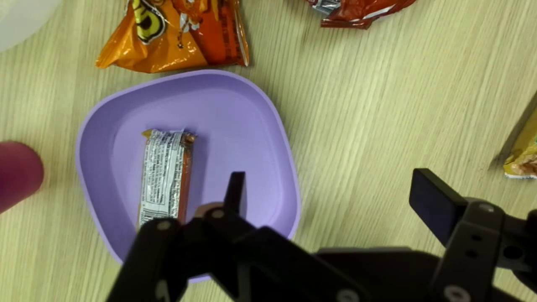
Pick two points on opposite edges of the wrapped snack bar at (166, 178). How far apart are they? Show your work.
Physical size ≈ 4.1 cm
Endpoints: (141, 177), (190, 179)
Size in the image = √((190 − 141)² + (179 − 177)²) = 49 px
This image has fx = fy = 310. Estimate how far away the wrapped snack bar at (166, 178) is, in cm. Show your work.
Depth = focal length × physical size / size in the image = 310 × 4.1 / 49 = 25.9 cm
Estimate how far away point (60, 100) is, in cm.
28.5
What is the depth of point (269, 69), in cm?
28.0
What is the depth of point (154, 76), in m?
0.281
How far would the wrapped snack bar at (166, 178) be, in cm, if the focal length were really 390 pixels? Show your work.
Depth = focal length × physical size / size in the image = 390 × 4.1 / 49 = 32.6 cm
